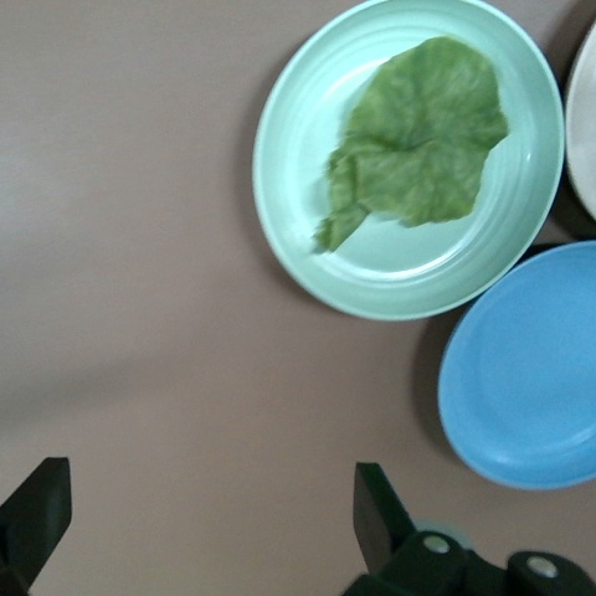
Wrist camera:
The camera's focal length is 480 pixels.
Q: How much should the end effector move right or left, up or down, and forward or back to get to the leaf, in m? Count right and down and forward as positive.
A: [0.126, -0.163, 0.156]
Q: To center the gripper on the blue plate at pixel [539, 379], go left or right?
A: right
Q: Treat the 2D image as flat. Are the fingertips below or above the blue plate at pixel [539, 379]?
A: below
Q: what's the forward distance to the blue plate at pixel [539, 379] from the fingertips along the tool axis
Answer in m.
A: 0.214
